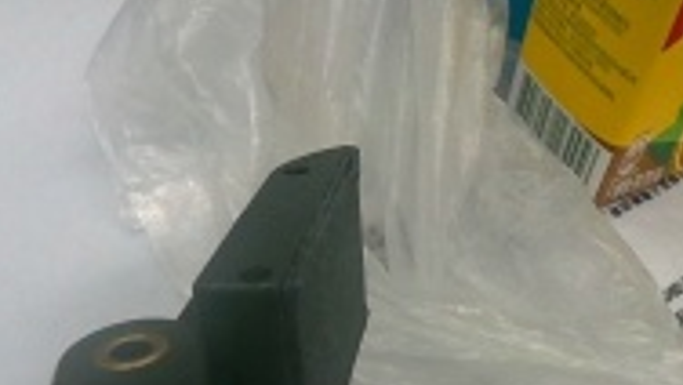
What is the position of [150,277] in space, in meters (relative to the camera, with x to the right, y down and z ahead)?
(-0.040, 0.019, 0.181)

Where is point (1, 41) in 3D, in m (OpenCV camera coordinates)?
(-0.087, -0.039, 0.229)

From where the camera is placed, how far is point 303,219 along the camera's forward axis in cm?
9.0

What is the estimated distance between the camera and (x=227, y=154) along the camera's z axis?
18.7 centimetres

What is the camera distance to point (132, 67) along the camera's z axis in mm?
199

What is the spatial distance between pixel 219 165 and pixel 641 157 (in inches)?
3.97

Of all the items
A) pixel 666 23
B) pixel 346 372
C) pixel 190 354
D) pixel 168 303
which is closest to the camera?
pixel 190 354

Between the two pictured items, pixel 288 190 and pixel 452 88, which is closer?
pixel 288 190

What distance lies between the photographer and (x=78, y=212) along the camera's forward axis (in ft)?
0.629

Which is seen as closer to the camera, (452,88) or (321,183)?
(321,183)

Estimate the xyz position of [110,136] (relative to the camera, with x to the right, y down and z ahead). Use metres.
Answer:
(-0.052, -0.013, 0.197)

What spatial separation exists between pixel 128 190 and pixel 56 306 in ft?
0.101

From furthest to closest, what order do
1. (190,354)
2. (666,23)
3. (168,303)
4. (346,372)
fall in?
(168,303) > (666,23) > (346,372) > (190,354)

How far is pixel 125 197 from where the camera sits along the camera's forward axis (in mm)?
191

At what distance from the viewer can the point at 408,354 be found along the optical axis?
0.145 m

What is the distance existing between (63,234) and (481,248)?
9.3cm

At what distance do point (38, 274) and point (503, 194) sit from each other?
0.100 metres

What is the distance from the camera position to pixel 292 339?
0.251 ft

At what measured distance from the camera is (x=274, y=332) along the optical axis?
76 millimetres

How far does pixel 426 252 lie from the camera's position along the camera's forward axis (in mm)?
162

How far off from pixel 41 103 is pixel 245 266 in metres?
0.152

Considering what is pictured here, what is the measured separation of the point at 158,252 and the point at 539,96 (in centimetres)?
9.8

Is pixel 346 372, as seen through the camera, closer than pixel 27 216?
Yes
